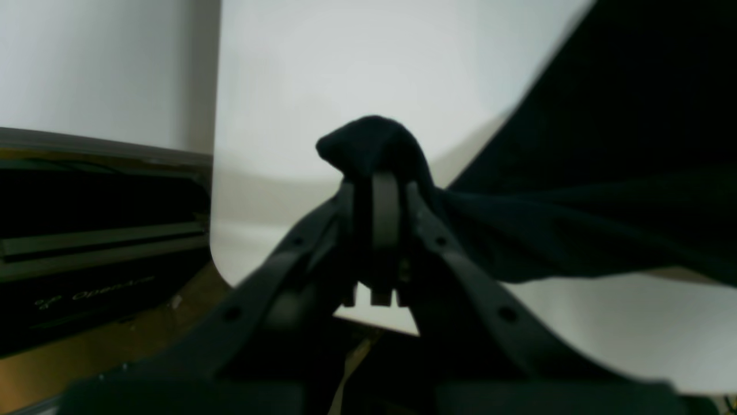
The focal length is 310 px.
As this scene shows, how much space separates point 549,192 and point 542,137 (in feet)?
0.12

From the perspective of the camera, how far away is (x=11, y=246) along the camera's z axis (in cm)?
61.3

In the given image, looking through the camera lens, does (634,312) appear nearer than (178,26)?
Yes

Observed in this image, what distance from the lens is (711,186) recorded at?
17.4cm

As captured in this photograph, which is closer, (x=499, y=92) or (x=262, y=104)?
(x=499, y=92)

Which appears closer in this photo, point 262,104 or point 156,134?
point 262,104

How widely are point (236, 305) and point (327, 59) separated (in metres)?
0.25

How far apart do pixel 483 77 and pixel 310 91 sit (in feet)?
0.47

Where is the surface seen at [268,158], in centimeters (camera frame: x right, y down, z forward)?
(-10.0, -4.9, 29.6)

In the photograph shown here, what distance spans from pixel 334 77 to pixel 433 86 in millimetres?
86

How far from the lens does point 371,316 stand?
258mm

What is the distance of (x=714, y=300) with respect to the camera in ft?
0.58

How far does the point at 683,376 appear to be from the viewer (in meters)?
0.18

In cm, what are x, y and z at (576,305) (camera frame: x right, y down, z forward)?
(13.2, 6.2, 20.4)

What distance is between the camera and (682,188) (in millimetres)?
175

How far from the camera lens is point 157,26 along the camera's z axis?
42.1 centimetres

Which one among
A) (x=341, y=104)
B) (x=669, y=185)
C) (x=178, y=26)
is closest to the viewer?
(x=669, y=185)

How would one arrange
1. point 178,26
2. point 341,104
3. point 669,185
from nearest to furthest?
point 669,185 < point 341,104 < point 178,26

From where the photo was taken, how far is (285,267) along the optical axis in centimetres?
7.4

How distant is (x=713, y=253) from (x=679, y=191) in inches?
1.58

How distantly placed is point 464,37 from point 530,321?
0.22 metres

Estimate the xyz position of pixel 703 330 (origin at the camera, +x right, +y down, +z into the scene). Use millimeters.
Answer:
(194, 71, 180)

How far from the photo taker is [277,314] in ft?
0.22
